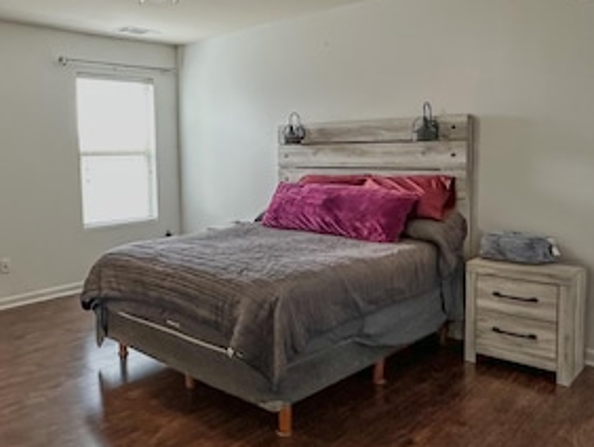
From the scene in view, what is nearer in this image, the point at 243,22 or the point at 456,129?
the point at 456,129

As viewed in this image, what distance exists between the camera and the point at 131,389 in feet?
10.1

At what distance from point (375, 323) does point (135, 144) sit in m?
3.53

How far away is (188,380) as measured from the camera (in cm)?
310

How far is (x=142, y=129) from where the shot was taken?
561 cm

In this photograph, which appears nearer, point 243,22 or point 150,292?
point 150,292

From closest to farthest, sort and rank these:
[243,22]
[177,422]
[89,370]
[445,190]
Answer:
[177,422] < [89,370] < [445,190] < [243,22]

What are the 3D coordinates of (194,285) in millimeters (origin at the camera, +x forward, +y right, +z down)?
(2756, -539, 307)

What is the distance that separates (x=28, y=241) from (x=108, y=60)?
1918 mm

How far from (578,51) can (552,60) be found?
0.45ft

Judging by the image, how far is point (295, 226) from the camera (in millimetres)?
4154

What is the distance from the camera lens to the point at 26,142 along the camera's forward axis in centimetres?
456

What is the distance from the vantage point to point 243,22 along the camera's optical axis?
4806 mm

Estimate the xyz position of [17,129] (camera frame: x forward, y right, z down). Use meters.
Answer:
(4.49, -2.48, -0.83)

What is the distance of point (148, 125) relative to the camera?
5.64m

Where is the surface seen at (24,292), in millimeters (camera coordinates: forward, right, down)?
(4658, -2478, 610)

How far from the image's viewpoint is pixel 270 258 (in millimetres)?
3110

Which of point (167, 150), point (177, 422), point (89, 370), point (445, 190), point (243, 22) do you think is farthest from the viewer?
point (167, 150)

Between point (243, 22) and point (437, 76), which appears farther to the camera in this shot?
point (243, 22)

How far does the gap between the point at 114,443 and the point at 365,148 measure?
9.28ft

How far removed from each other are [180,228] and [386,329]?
133 inches

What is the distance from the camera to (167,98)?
5737 millimetres

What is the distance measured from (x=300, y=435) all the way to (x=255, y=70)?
344 cm
